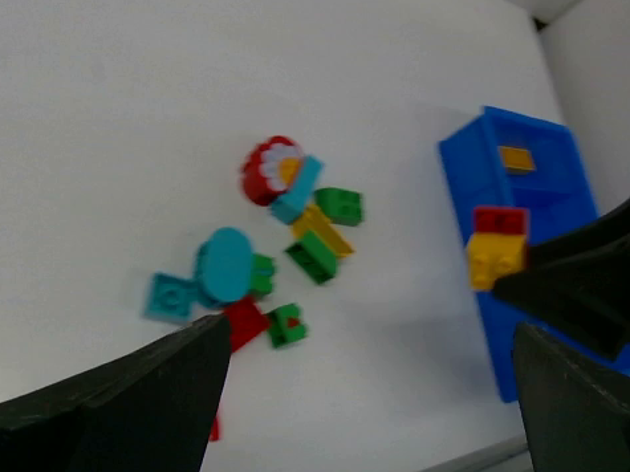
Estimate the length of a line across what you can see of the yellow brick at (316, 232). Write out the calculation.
Real span ≈ 5.3 cm
Edges: (301, 217), (342, 258)
Span in the image = sqrt((342 - 301)^2 + (258 - 217)^2) = 58 px
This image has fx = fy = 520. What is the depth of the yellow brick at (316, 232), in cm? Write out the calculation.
Distance from the camera = focal length * real span / span in the image = 520 * 5.3 / 58 = 47.5 cm
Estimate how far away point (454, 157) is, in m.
0.65
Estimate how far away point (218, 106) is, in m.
0.48
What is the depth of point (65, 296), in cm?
36.2
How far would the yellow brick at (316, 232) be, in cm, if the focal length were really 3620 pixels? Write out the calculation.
Distance from the camera = focal length * real span / span in the image = 3620 * 5.3 / 58 = 330.8 cm
